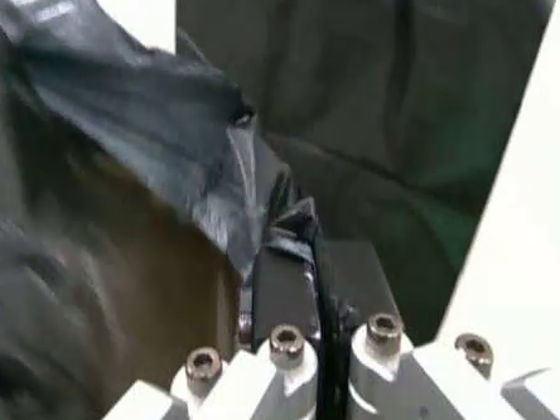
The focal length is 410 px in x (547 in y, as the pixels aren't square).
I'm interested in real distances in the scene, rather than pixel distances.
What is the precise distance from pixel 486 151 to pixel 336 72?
0.432 feet

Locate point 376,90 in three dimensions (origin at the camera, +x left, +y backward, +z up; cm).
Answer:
(-8.1, -35.3, 7.6)

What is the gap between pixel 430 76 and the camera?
13.15 inches

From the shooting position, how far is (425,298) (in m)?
0.394

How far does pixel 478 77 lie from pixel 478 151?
0.147ft

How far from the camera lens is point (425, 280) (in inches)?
15.29

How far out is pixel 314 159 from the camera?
39.2 cm

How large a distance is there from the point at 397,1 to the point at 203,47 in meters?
0.178

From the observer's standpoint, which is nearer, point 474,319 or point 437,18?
point 437,18

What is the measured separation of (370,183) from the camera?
1.245 feet

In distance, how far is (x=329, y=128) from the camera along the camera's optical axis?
378 millimetres

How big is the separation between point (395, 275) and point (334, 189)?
0.280 ft

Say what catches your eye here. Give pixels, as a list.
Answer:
- garbage bag [116,135]

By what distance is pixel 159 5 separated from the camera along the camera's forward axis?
42.5 centimetres

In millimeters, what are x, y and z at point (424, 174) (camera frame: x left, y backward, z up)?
(-123, -359, 23)

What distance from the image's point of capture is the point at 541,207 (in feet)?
1.216
